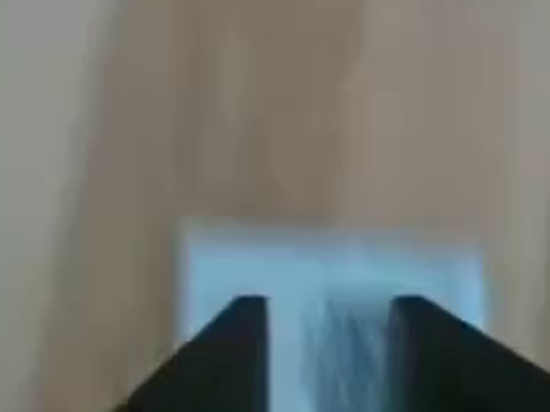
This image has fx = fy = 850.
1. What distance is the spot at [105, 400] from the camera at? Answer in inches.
6.0 in
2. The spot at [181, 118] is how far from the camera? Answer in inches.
6.3 in
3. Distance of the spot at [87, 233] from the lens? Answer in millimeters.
155 mm
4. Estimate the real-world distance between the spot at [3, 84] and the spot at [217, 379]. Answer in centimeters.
9.4 cm
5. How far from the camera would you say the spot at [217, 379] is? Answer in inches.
3.1 in
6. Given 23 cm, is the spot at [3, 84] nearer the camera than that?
Yes
